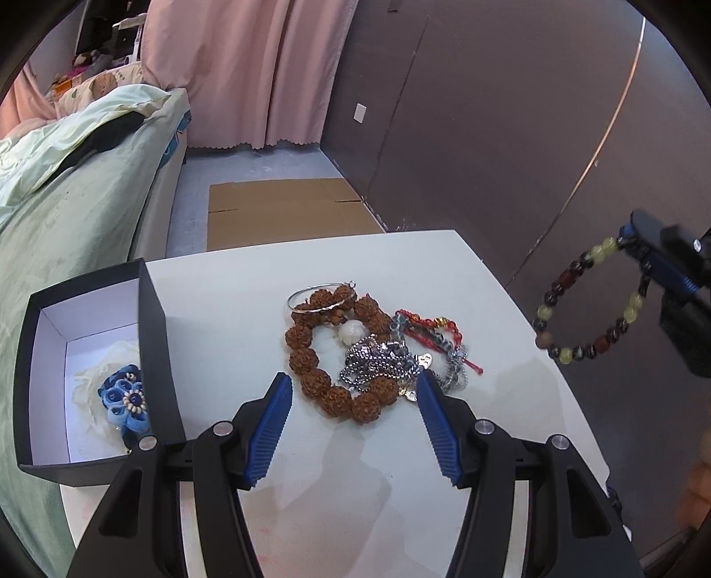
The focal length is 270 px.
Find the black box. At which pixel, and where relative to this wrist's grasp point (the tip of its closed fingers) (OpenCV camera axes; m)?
(150, 320), offset (-0.119, -0.025, -0.004)

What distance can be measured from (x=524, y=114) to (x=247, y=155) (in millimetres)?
1429

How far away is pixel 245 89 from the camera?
100.9 centimetres

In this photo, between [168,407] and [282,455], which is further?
[282,455]

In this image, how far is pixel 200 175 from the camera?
1109 mm

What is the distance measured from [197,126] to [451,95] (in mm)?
1261

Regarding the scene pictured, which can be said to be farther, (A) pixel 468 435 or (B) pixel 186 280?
(B) pixel 186 280

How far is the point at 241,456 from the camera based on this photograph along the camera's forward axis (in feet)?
0.213

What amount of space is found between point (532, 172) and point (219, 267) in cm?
67.4

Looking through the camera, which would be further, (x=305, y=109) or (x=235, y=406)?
(x=305, y=109)

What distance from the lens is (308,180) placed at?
125.8 centimetres

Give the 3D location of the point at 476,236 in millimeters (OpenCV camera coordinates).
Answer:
(344, -195, 711)

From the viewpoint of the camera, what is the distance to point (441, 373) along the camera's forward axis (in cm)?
20.3

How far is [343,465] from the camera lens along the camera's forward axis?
0.476 feet

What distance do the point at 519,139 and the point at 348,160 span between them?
961 mm

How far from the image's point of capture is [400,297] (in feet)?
0.796

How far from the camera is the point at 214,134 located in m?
1.143

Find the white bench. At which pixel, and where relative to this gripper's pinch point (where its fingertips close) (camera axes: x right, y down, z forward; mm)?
(533, 393), offset (167, 49, 77)

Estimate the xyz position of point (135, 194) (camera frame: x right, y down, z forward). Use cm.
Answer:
(-42.6, -21.2, 36.8)
